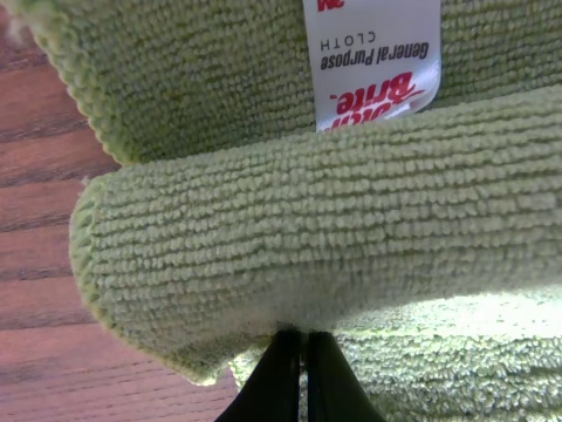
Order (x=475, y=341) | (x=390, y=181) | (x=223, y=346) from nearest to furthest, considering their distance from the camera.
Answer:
(x=390, y=181) → (x=223, y=346) → (x=475, y=341)

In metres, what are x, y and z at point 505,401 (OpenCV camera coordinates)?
(0.063, 0.054, 0.103)

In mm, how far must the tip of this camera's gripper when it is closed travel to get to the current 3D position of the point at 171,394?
42

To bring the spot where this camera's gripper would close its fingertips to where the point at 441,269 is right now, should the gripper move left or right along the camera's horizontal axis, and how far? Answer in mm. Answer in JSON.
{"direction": "right", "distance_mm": 19}

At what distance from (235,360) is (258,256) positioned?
0.144ft

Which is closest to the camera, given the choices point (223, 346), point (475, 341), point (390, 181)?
point (390, 181)

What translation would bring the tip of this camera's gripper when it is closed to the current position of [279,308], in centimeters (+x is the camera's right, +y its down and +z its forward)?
(-0.5, -1.8, -3.3)

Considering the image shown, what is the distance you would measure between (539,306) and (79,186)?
0.103 metres

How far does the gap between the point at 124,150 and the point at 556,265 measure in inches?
2.79

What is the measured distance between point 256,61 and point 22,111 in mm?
47

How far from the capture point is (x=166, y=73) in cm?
6.4

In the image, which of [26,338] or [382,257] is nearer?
[382,257]

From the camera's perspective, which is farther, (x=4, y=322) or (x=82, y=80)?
(x=4, y=322)

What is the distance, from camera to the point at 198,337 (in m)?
0.067

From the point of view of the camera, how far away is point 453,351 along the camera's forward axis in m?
0.098

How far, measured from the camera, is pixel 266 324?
0.069m

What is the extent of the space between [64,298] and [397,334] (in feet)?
0.274

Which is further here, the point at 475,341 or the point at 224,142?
the point at 475,341

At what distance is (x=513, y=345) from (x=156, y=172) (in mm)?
99

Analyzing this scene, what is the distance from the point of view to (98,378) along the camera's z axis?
108 millimetres

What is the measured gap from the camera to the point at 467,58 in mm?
60

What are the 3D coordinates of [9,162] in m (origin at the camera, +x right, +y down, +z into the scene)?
(-0.055, -0.010, 0.079)

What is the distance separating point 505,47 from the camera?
5.9 centimetres

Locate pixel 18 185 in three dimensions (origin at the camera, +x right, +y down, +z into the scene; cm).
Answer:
(-5.5, -0.5, 8.2)

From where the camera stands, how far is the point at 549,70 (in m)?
0.060

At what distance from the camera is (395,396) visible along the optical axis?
10.4cm

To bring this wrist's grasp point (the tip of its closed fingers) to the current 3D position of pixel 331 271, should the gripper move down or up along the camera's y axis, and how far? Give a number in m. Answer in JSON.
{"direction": "up", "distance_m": 0.025}
